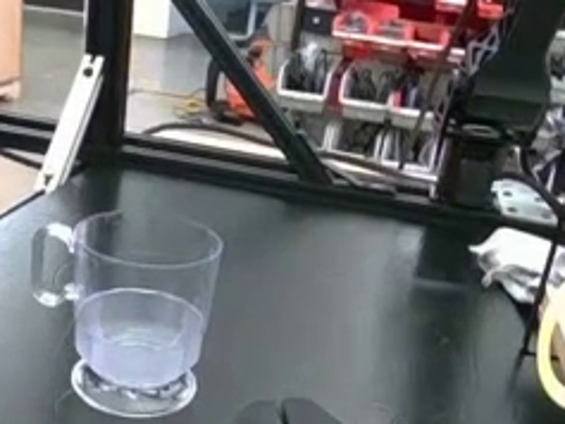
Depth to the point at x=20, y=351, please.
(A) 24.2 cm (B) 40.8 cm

(B)

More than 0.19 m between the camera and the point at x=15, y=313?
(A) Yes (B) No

(A)

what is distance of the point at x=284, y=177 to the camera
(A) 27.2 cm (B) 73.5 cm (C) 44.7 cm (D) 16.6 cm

(B)

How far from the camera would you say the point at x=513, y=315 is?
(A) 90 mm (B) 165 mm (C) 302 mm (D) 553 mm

(D)

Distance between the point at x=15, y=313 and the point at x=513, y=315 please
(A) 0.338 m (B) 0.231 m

(A)

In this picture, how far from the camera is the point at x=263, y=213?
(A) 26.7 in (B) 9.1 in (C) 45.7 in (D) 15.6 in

(A)

